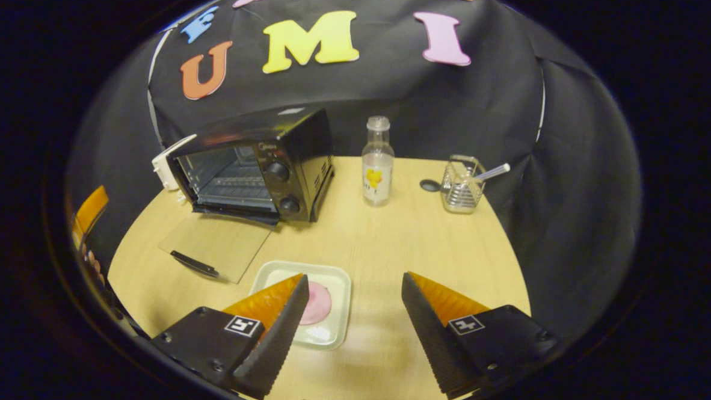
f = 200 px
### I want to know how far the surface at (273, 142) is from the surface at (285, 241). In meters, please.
0.205

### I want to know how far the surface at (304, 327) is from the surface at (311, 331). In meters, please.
0.013

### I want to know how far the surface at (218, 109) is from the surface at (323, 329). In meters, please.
0.907

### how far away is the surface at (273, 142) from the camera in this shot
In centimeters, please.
24.7

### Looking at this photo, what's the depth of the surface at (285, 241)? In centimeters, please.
34.2

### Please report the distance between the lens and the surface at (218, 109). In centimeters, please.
58.3

